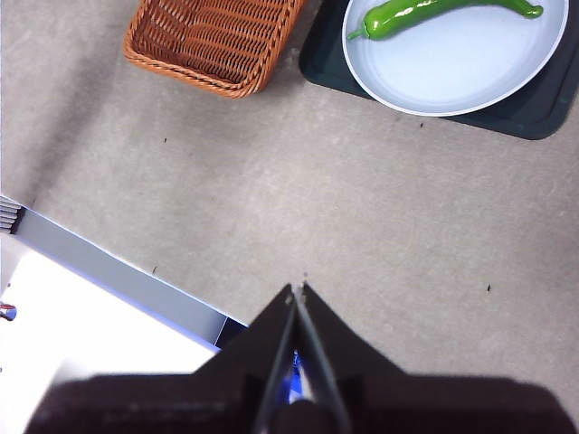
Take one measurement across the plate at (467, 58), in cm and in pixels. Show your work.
Actual size ≈ 17.9 cm
Edge pixels: (346, 58), (549, 58)
Size in the image = 549 - 346 = 203 px
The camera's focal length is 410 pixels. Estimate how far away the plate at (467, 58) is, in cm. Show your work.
Distance from the camera = focal length × actual size / size in the image = 410 × 17.9 / 203 = 36.2 cm
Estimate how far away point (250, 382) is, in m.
0.063
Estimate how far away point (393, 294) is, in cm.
37.9
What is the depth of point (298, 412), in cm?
6.7
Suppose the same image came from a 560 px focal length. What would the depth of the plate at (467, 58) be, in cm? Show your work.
Distance from the camera = focal length × actual size / size in the image = 560 × 17.9 / 203 = 49.4 cm
